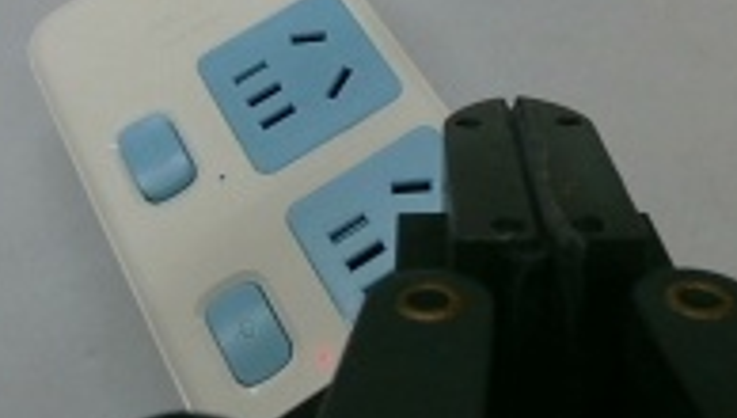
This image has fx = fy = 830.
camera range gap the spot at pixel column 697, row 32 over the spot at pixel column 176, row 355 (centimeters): 3.9
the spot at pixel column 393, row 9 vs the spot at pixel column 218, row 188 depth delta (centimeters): 4.5
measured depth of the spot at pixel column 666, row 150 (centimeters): 18.7
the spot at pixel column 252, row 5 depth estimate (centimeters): 18.3
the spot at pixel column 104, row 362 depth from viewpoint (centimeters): 19.1
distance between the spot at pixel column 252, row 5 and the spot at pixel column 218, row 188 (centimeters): 4.4
